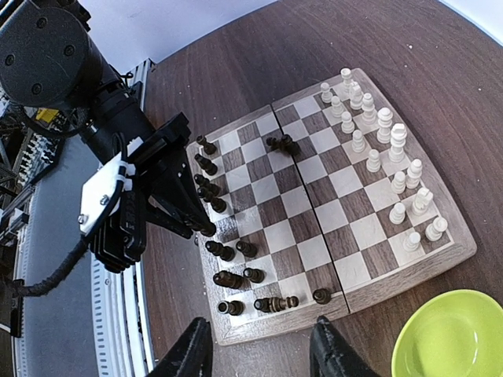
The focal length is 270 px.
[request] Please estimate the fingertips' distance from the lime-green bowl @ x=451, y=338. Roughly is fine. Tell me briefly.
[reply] About 22 centimetres.
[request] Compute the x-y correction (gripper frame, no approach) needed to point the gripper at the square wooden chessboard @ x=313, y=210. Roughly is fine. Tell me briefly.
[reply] Move 6 centimetres to the right and 5 centimetres down.
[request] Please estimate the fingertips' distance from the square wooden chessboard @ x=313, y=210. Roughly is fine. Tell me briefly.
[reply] About 20 centimetres.
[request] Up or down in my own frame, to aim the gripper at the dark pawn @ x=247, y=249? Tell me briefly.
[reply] You'd move down.
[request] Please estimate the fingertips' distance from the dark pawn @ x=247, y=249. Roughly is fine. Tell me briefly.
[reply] About 18 centimetres.
